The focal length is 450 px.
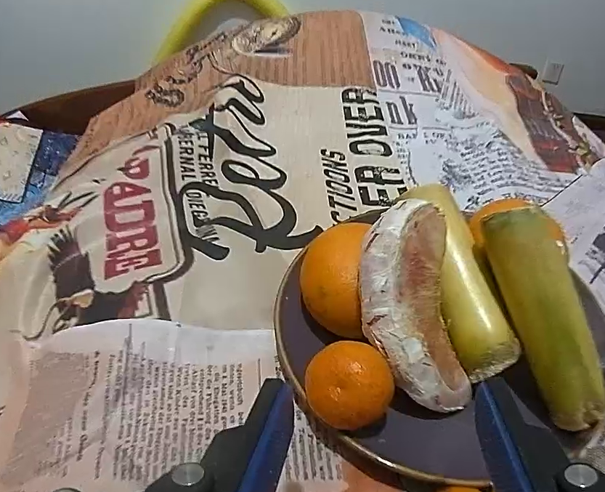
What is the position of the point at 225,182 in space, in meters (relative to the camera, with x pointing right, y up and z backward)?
(-0.064, 0.052, -0.363)

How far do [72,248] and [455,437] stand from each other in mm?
263

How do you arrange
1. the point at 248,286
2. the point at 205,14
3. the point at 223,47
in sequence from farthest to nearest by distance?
the point at 205,14
the point at 223,47
the point at 248,286

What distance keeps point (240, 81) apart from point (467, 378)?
1.243 feet

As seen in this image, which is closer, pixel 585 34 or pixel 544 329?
pixel 544 329

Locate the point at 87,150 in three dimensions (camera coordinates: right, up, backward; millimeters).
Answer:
(-276, 121, -513)

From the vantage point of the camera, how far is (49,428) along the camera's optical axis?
0.184 metres

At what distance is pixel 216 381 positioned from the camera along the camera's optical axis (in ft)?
0.700

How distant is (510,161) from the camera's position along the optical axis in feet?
1.239

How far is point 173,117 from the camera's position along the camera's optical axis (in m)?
0.483

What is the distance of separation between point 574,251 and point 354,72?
1.091 feet

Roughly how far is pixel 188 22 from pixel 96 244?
3.925ft

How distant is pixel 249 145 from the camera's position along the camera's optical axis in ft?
1.337

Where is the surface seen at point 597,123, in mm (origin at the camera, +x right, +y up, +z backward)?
(1363, 618, -1726)

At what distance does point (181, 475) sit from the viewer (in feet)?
0.251

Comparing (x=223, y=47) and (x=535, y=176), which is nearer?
(x=535, y=176)

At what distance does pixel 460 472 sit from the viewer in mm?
165

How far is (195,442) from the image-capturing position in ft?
0.604

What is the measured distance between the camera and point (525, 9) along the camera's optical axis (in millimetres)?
1344

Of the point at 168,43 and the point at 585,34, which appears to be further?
the point at 585,34

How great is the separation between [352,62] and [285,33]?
4.15 inches

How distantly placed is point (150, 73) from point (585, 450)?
2.616ft

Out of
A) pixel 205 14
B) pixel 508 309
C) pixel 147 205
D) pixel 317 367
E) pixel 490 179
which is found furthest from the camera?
pixel 205 14
